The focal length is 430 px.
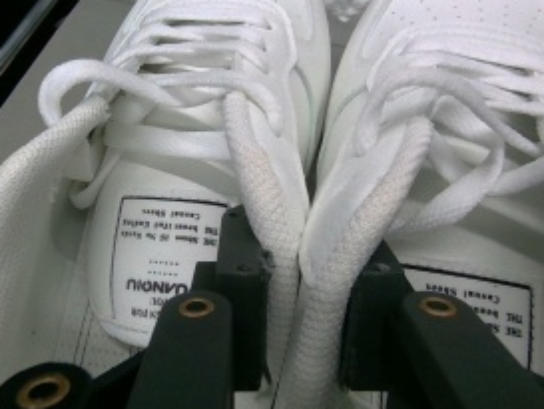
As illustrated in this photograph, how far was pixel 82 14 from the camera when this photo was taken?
1.004ft

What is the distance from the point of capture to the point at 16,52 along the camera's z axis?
0.29 metres

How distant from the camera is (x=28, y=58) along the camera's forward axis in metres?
0.29

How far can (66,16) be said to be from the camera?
308 millimetres

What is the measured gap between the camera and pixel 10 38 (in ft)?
0.96

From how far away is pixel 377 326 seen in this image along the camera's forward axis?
7.8 centimetres

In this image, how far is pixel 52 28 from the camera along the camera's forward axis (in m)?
0.30
